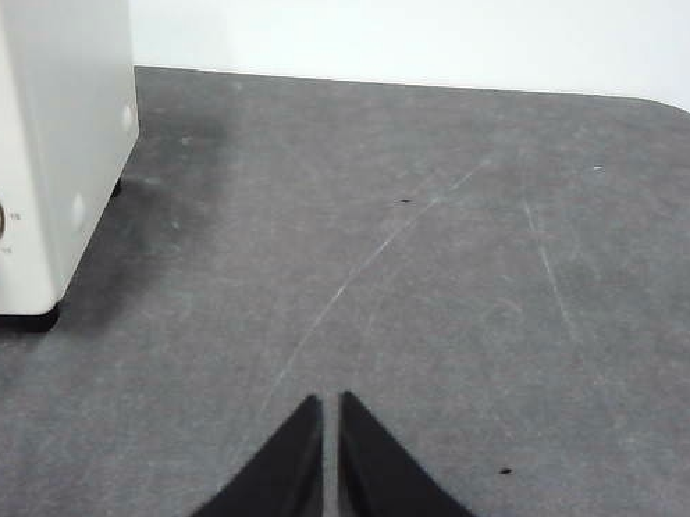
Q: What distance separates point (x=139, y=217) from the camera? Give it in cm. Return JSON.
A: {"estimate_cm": 40.5}
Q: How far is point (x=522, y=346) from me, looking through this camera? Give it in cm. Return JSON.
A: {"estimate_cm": 33.6}
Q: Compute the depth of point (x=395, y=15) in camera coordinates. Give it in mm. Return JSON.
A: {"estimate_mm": 668}
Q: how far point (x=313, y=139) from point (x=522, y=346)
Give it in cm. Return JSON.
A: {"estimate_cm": 28.7}
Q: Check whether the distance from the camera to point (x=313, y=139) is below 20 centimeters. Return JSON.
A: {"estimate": false}
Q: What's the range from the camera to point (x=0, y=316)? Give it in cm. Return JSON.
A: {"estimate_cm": 30.9}
